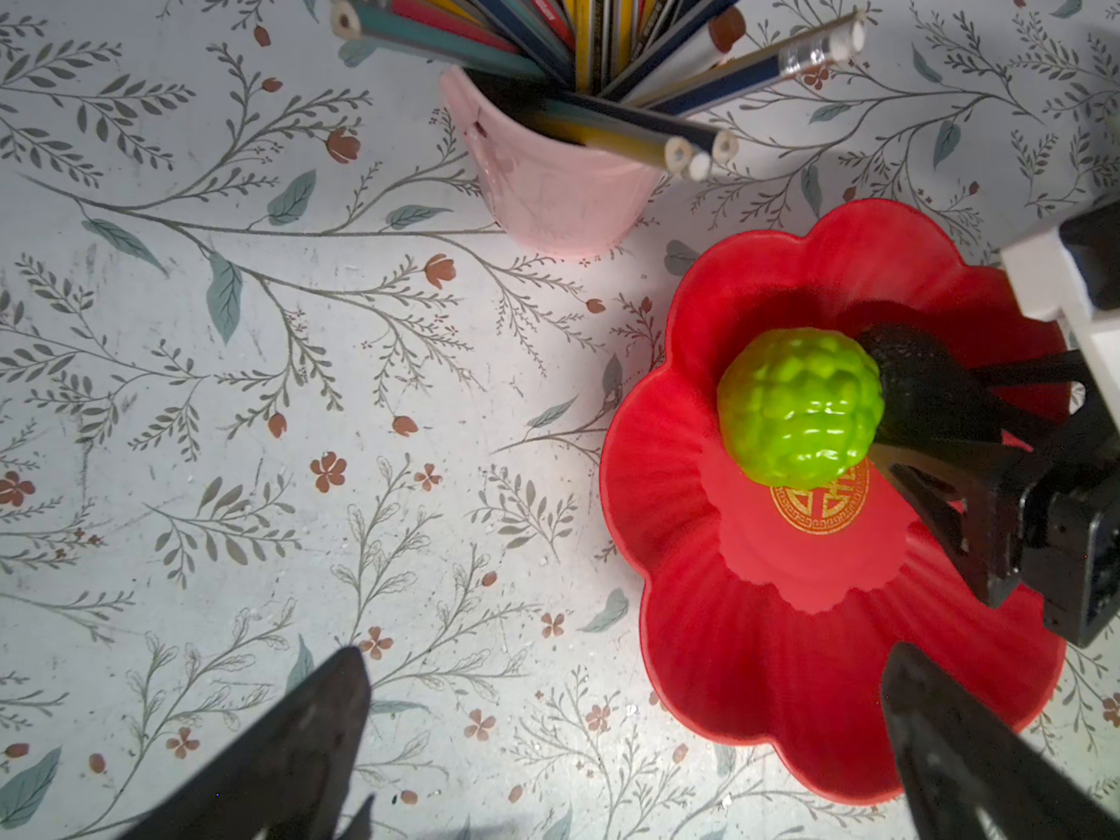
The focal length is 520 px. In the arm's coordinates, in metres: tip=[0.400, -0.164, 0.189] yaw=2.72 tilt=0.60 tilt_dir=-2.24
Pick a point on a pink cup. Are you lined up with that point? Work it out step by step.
Pink cup: at (568, 195)
Going straight down, the gripper lands at: (559, 524)
Offset right in the image ≈ -0.003 m
Offset up in the image ≈ 0.125 m
Image right, in the arm's axes = (cos(yaw), sin(yaw)) = (cos(2.72), sin(2.72)) = (-0.912, 0.409)
Image up, in the arm's axes = (-sin(yaw), cos(yaw)) = (-0.409, -0.912)
Move = offset right × image right + offset up × image up = -0.003 × (-0.912, 0.409) + 0.125 × (-0.409, -0.912) = (-0.048, -0.115) m
Target = tip + move = (0.400, -0.164) + (-0.048, -0.115) = (0.352, -0.279) m
Length of the move = √((-0.048)² + (-0.115)²) = 0.125 m
Lined up (within 0.02 m)? 0.125 ≥ 0.02, so no
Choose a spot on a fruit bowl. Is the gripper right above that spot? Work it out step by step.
Fruit bowl: at (788, 581)
Going straight down, the gripper lands at: (559, 524)
Offset right in the image ≈ 0.124 m
Offset up in the image ≈ -0.031 m
Image right, in the arm's axes = (cos(yaw), sin(yaw)) = (cos(2.72), sin(2.72)) = (-0.912, 0.409)
Image up, in the arm's axes = (-sin(yaw), cos(yaw)) = (-0.409, -0.912)
Move = offset right × image right + offset up × image up = 0.124 × (-0.912, 0.409) + (-0.031) × (-0.409, -0.912) = (-0.100, 0.079) m
Target = tip + move = (0.400, -0.164) + (-0.100, 0.079) = (0.300, -0.085) m
Length of the move = √((-0.100)² + 0.079²) = 0.127 m
Lined up (within 0.02 m)? 0.127 ≥ 0.02, so no
